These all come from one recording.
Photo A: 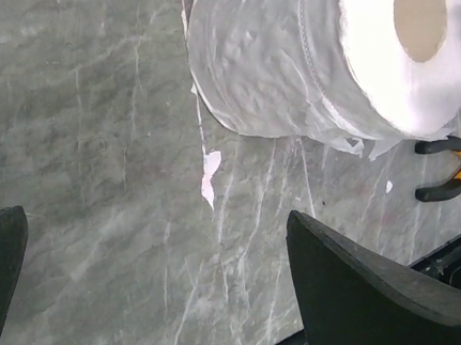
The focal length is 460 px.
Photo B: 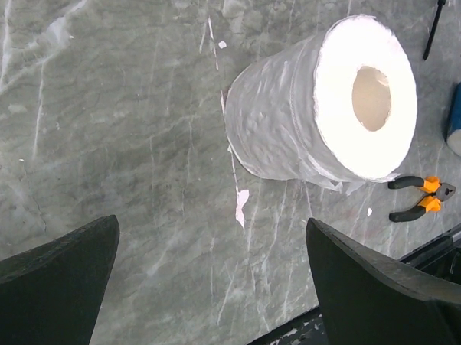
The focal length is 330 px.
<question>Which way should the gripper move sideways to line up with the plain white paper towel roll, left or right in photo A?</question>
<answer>Right.</answer>
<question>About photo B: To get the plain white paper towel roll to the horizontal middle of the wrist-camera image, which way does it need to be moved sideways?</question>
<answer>Left.</answer>
